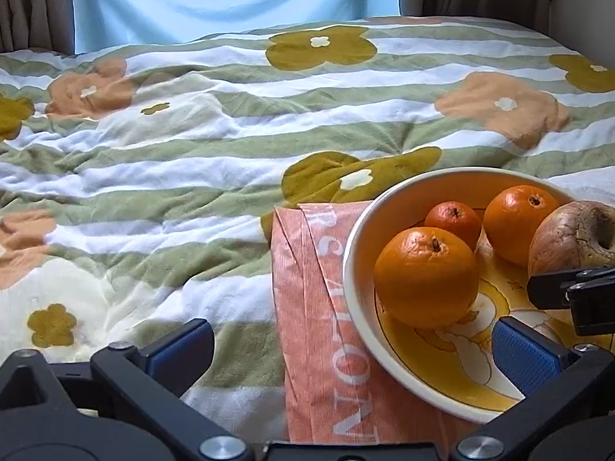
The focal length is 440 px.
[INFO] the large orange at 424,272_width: 5.8 cm
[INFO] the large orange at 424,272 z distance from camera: 22.6 cm
